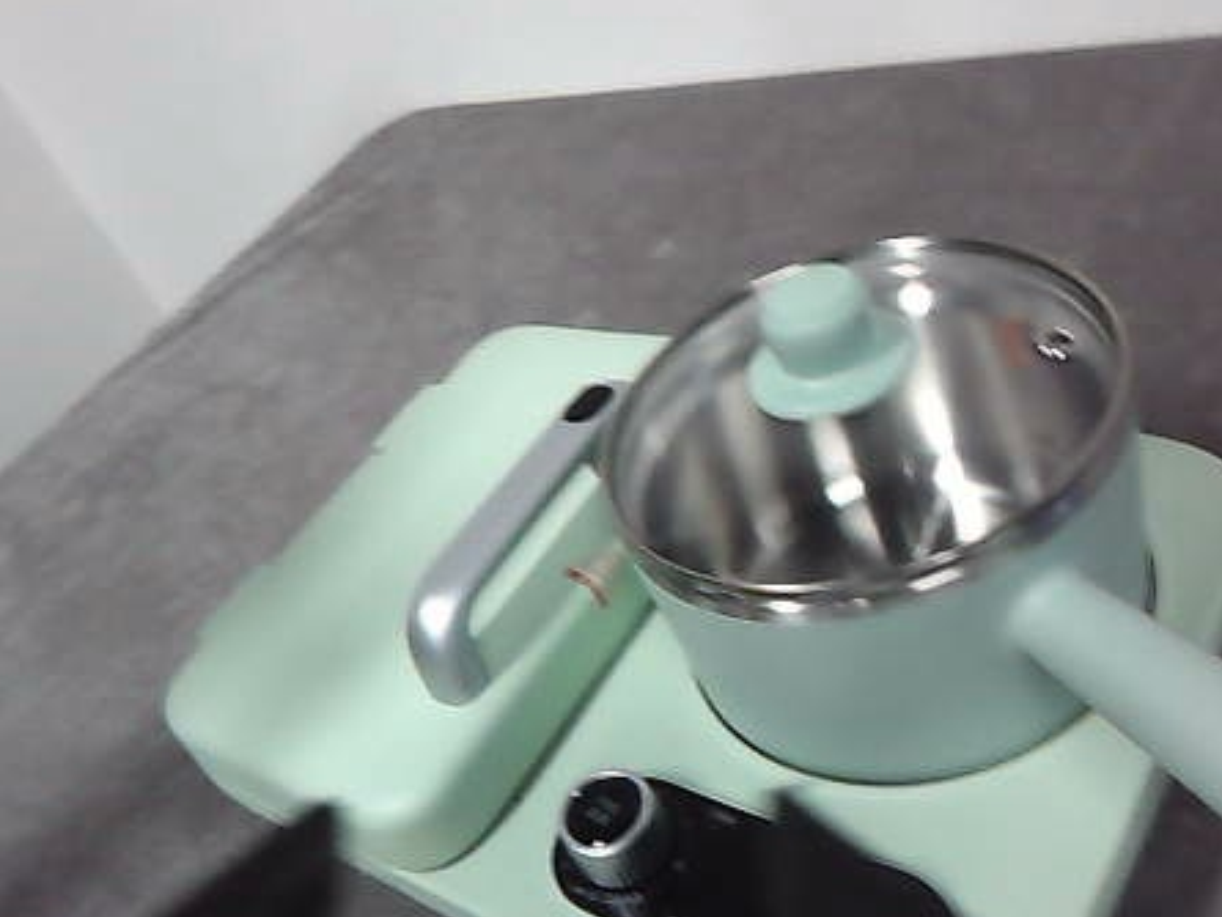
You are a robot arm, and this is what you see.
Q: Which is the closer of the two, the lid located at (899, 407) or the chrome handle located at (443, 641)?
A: The lid is in front.
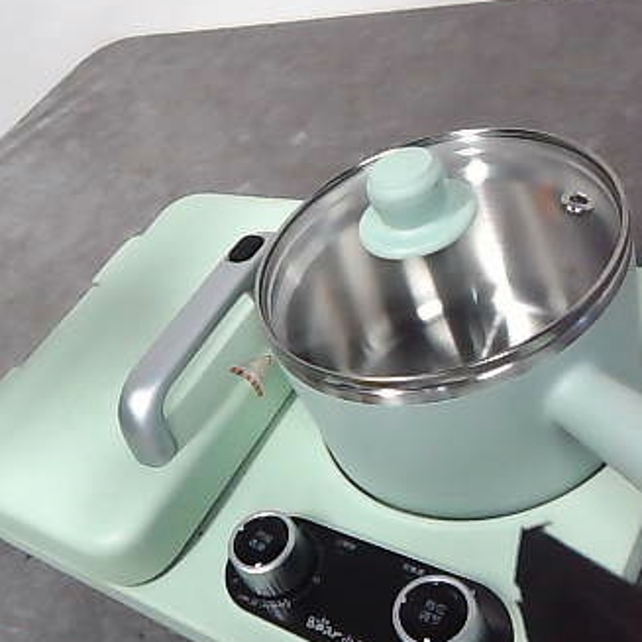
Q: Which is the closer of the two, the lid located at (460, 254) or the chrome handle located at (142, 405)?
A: The lid is in front.
